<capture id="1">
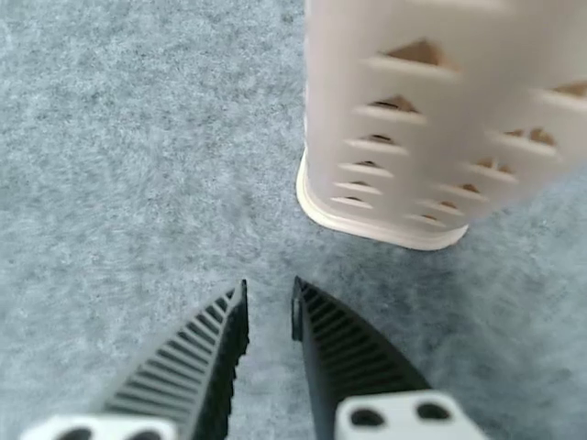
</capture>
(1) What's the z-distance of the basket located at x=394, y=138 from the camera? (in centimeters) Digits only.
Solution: 8.7
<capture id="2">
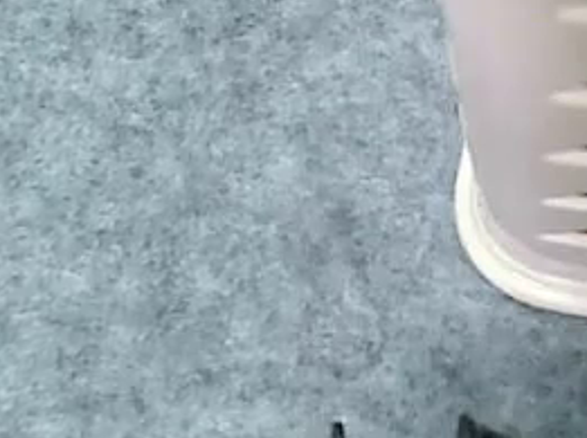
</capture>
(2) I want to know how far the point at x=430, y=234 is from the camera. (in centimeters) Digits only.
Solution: 15.1
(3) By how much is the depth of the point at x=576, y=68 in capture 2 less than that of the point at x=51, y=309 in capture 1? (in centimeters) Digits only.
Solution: 6.8
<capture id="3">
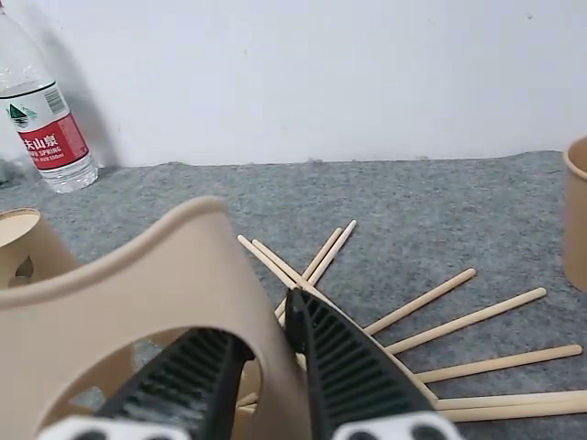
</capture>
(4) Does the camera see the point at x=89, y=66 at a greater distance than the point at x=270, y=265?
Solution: Yes
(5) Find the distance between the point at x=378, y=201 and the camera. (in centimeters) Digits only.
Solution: 42.7
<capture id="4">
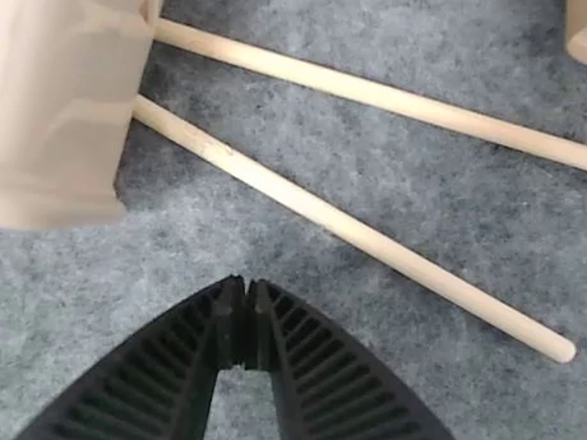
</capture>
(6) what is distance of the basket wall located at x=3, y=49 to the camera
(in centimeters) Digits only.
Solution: 7.9
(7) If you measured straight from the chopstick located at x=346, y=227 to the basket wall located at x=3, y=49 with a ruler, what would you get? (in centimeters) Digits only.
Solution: 8.1
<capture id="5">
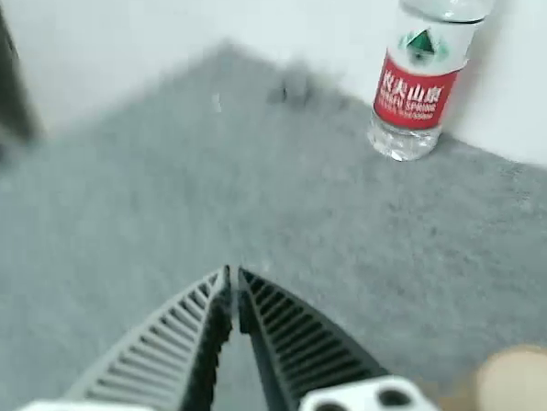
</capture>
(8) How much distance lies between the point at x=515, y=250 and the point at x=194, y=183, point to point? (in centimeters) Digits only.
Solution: 27.9
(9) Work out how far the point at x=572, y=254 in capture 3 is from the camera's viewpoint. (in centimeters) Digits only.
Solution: 28.3
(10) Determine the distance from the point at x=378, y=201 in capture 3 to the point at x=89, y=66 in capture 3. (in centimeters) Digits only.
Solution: 39.4
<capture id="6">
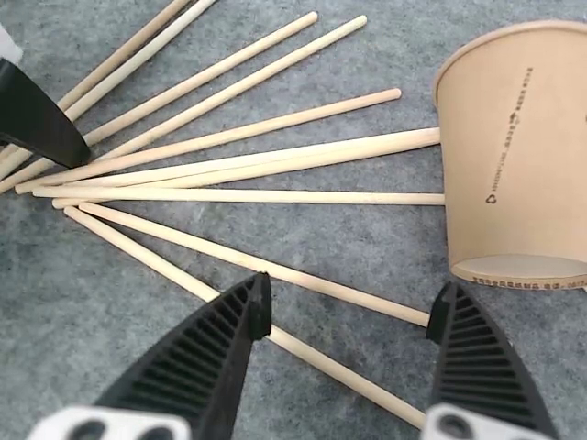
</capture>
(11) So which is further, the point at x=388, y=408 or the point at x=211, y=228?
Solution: point at x=211, y=228
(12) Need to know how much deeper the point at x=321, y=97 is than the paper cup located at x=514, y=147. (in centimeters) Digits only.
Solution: 7.9
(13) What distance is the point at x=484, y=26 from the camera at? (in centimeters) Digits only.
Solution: 24.2
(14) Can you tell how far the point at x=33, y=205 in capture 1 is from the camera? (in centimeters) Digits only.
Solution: 15.6
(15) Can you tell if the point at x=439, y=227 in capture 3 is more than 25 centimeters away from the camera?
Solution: Yes
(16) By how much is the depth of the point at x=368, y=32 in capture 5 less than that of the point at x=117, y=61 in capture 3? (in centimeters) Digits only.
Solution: 8.8
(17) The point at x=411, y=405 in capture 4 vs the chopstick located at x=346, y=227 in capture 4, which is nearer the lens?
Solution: point at x=411, y=405 in capture 4
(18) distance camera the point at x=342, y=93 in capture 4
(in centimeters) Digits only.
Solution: 13.8
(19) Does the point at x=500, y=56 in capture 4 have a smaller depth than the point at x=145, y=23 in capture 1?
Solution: Yes
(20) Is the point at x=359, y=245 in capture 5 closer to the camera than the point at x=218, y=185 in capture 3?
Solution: Yes
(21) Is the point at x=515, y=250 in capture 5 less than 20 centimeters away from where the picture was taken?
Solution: No
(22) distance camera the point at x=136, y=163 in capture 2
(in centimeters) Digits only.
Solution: 16.1
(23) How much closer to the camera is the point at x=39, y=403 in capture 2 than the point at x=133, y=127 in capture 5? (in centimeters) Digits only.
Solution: 26.1
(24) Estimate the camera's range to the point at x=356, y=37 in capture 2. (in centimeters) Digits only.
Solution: 16.0
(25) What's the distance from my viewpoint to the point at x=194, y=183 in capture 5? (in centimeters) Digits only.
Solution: 37.8
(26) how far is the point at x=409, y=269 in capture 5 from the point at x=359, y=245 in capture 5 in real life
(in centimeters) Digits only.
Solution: 4.2
